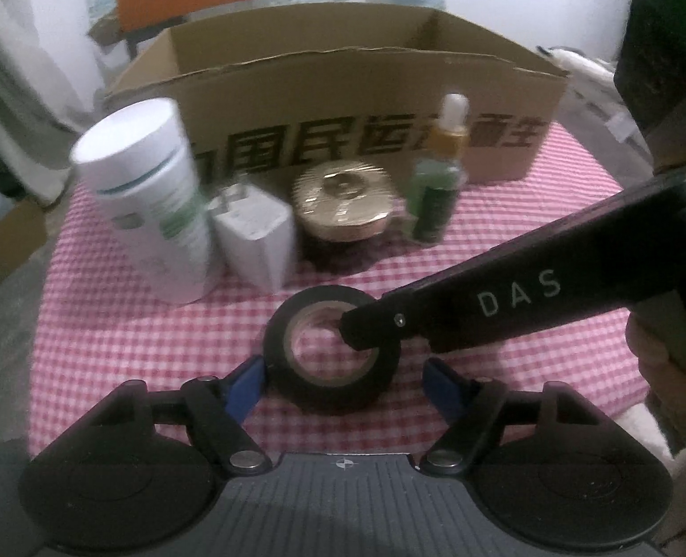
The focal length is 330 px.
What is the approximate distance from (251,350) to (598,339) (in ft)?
0.72

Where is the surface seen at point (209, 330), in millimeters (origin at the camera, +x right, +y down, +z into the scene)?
(-75, 29, 175)

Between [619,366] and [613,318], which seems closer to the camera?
[619,366]

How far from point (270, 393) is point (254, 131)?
139mm

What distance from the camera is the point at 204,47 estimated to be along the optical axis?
0.877 ft

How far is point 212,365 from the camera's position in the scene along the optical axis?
163 mm

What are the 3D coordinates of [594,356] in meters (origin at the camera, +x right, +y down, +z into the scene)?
(0.162, 0.049, 0.167)

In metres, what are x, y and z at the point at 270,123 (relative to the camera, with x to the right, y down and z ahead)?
(-0.040, -0.085, 0.166)

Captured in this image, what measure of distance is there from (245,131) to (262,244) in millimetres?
66

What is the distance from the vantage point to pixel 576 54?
1.546 feet

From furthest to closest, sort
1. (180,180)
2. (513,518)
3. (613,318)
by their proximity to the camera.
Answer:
(613,318) → (180,180) → (513,518)

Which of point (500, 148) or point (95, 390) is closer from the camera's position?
point (95, 390)

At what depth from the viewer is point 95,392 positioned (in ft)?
0.48

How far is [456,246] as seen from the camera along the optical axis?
0.21 metres

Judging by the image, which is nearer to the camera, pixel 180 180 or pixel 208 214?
pixel 180 180

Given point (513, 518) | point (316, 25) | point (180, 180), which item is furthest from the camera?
point (316, 25)

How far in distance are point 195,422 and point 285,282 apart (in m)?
0.12

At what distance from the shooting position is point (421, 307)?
0.356 ft

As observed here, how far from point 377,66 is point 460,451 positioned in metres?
0.18

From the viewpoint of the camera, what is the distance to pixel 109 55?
40.02 inches

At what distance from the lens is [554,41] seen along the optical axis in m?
1.52

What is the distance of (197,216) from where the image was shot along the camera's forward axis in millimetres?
157
